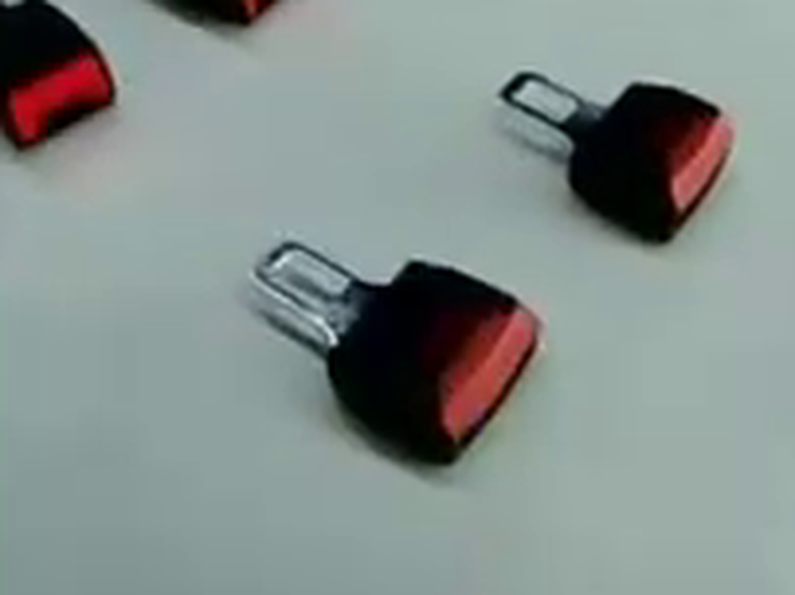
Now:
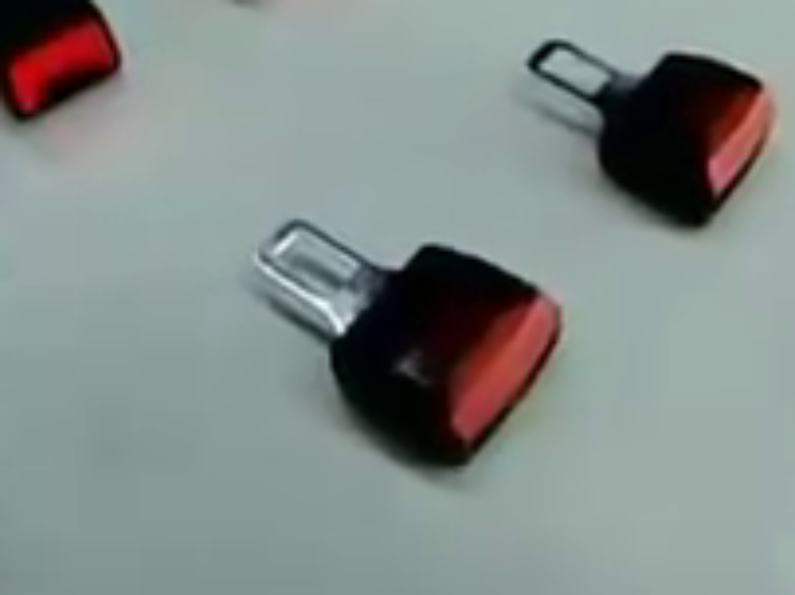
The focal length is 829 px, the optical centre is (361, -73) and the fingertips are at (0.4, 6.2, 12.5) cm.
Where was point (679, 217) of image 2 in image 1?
[646, 234]
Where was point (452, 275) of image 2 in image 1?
[437, 289]
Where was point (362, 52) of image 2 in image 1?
[343, 83]
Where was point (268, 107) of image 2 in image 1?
[256, 135]
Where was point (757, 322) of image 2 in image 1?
[724, 334]
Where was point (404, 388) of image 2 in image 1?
[396, 394]
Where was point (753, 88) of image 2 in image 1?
[712, 114]
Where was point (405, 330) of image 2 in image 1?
[396, 341]
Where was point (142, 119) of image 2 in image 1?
[134, 146]
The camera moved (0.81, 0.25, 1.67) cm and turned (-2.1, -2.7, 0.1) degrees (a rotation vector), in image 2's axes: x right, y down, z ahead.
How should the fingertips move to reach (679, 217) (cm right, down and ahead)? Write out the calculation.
Same point in image 1: (646, 234)
Lens distortion: too large to triangulate
Depth ≈ 24.2 cm
Right of the camera ≈ 10.2 cm
Down from the camera ≈ 9.4 cm
From the fingertips = (right, down, depth) − fingertips = (10.2, 9.4, 24.2) − (0.4, 6.2, 12.5) = (9.8, 3.2, 11.7) cm
Between the fingers? no
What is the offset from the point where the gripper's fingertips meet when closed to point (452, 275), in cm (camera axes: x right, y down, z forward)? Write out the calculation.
Same point in image 1: (437, 289)
Lens distortion: noticeable, but triangulation still works here
With the camera's turn undone = (437, 289) rotated by (2.1, 2.7, -0.1) degrees = (476, 255)
Parallax in x = 476 − 452 = 24 px
Pixels from centre = 476 − 361 = 115 px
Depth = (focal length × move right − pixels from centre × move ahead) / parallax = (829 × 0.81 − 115 × 1.67) / 24 = (671.49 − 192.05) / 24 = 479.44 / 24 = 20.0 cm
Right of the camera ≈ 2.3 cm
Down from the camera ≈ 9.0 cm
From the fingertips = (right, down, depth) − fingertips = (2.3, 9.0, 20.0) − (0.4, 6.2, 12.5) = (1.9, 2.8, 7.5) cm
Between the fingers? no
